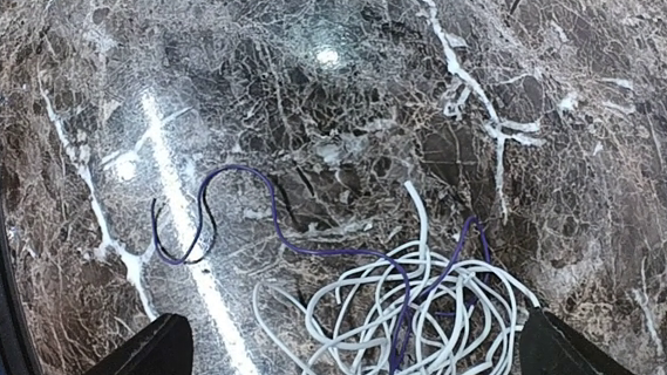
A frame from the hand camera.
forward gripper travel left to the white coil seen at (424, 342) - 55 millimetres.
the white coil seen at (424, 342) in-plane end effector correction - Right by 34 millimetres; down by 80 millimetres.
